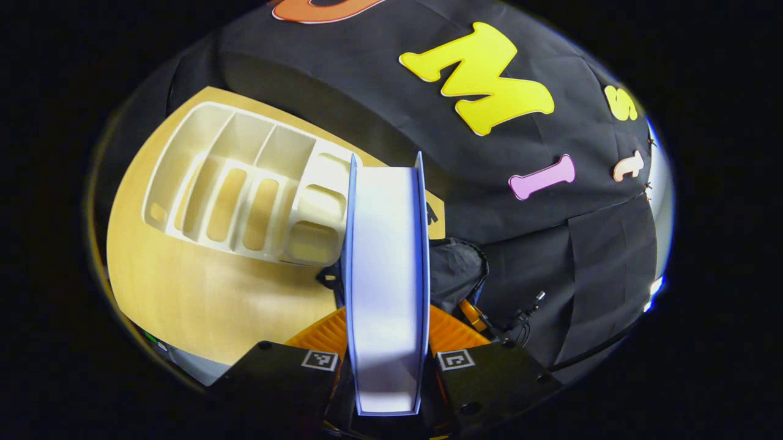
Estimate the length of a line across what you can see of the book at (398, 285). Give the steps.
True span ≈ 4.2 cm
Opposite edges: (344, 285), (429, 285)
Span in pixels = 429 − 344 = 85 px
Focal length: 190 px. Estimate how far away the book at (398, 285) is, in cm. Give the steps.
Distance = focal length × true span ÷ span in pixels = 190 × 4.2 ÷ 85 = 9.4 cm
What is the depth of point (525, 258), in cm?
78.1
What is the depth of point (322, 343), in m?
0.08
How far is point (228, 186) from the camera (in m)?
0.30
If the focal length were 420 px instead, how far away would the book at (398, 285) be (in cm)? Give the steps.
Distance = focal length × true span ÷ span in pixels = 420 × 4.2 ÷ 85 = 20.8 cm
